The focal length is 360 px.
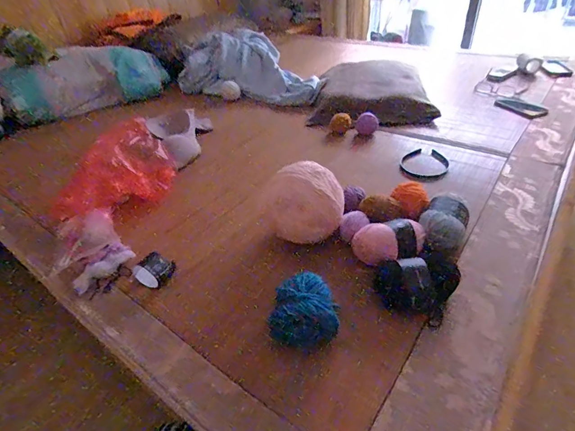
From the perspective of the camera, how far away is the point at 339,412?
45.3 centimetres

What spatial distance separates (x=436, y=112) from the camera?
1.102m

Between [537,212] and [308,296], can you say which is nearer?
[308,296]

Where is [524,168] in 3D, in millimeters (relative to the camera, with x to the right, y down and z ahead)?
(568, -114, 856)

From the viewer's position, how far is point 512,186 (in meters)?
0.810

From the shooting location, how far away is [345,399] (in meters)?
0.464

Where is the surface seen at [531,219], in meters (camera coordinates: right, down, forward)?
(0.489, 0.008, 0.716)

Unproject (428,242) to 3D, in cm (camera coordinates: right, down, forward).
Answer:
(24.4, 4.7, 61.6)

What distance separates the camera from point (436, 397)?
0.463 metres

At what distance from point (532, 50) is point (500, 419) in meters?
2.255

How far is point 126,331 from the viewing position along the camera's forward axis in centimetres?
59.9

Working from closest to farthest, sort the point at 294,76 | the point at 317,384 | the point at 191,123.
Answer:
1. the point at 317,384
2. the point at 191,123
3. the point at 294,76

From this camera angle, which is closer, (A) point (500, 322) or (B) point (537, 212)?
(A) point (500, 322)

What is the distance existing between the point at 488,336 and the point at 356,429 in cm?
23.7

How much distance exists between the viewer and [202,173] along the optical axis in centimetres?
107.8

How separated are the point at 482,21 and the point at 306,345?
2334mm

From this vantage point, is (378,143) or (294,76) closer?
(378,143)

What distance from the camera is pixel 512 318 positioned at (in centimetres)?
53.7

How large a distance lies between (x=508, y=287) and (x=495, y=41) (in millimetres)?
2073

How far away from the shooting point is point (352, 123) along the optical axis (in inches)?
43.31

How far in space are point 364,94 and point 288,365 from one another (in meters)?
0.968

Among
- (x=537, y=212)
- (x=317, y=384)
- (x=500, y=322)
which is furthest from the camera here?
(x=537, y=212)

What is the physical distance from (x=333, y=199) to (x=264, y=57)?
42.34 inches
